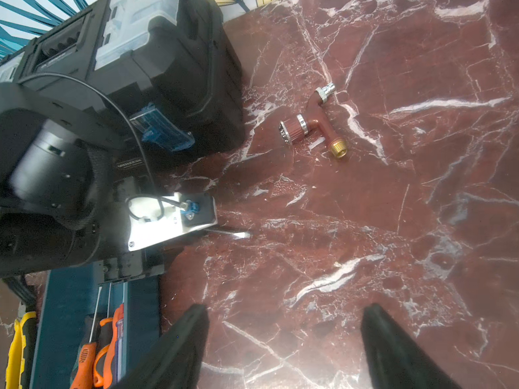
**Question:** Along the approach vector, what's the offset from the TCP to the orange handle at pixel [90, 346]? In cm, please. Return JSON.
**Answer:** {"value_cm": 12.5}

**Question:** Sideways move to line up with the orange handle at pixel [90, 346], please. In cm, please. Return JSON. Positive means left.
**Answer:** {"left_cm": 27.5}

